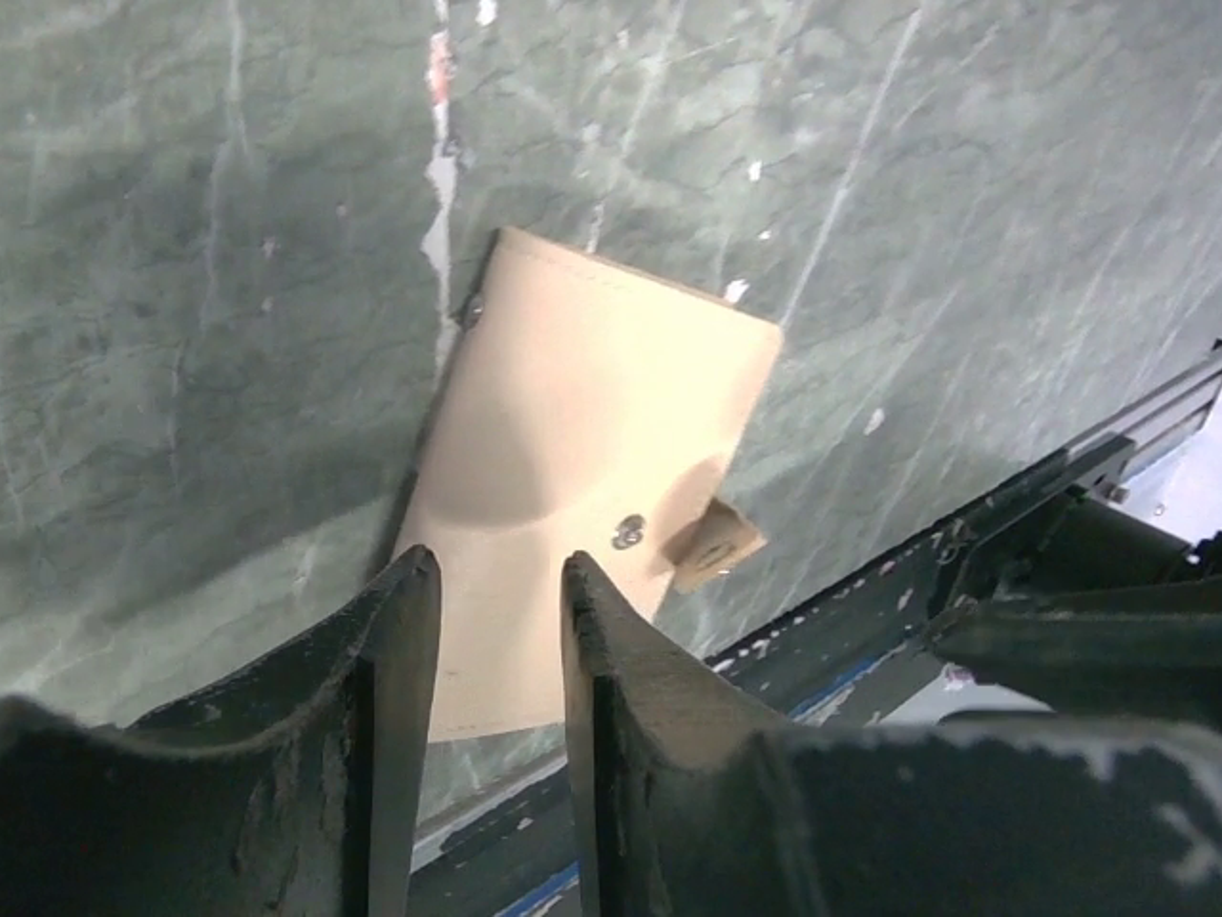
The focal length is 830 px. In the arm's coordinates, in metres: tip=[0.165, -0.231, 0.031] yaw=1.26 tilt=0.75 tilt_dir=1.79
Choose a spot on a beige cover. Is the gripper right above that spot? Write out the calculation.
Beige cover: at (610, 371)
Where the gripper would land: (424, 499)
Error right in the image: about 0.039 m
Error up in the image: about 0.021 m
Image right, in the arm's axes = (cos(yaw), sin(yaw)) = (cos(1.26), sin(1.26)) = (0.306, 0.952)
Image up, in the arm's axes = (-sin(yaw), cos(yaw)) = (-0.952, 0.306)
Move = error right * image right + error up * image up = 0.039 * (0.306, 0.952) + 0.021 * (-0.952, 0.306) = (-0.008, 0.044) m
Target = tip + move = (0.165, -0.231) + (-0.008, 0.044) = (0.157, -0.187) m
Distance to move = sqrt((-0.008)^2 + 0.044^2) = 0.045 m
Lined up (within 0.02 m)? 0.045 >= 0.02, so no
